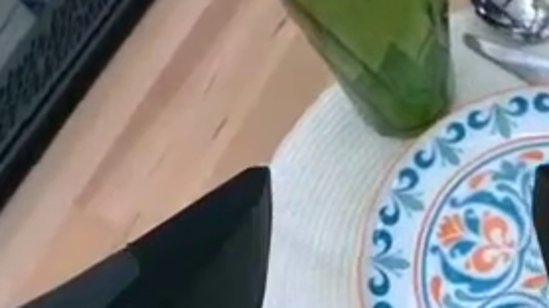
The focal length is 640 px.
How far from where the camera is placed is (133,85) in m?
0.502

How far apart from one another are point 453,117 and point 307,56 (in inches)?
5.05

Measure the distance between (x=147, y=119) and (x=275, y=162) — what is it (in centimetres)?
11.5

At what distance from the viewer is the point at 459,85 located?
397mm

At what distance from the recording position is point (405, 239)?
0.355 m

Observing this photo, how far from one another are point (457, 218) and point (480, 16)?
137mm

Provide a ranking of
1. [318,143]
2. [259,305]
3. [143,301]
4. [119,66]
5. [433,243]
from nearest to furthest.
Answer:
1. [143,301]
2. [259,305]
3. [433,243]
4. [318,143]
5. [119,66]

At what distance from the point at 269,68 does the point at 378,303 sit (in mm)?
193

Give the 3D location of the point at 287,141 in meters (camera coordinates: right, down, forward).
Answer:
(0.010, -0.009, 0.425)

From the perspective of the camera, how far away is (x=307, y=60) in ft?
1.490

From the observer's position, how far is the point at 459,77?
0.399m

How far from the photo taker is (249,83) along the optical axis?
461mm

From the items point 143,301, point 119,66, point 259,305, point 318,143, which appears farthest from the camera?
point 119,66

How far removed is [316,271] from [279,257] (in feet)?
0.084

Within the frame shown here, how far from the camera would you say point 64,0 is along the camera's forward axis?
0.940 meters

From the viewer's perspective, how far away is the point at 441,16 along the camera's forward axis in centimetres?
31.4

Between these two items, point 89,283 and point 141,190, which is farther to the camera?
point 141,190

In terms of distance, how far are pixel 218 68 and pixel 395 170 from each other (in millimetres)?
172

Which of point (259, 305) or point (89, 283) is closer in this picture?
point (89, 283)

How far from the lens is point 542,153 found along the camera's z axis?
0.351 metres

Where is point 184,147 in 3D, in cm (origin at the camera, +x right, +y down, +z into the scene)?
(-6.1, -0.6, 45.6)

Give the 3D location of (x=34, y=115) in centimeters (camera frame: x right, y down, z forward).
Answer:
(-17.8, -3.0, 50.3)

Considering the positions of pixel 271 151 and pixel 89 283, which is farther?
pixel 271 151
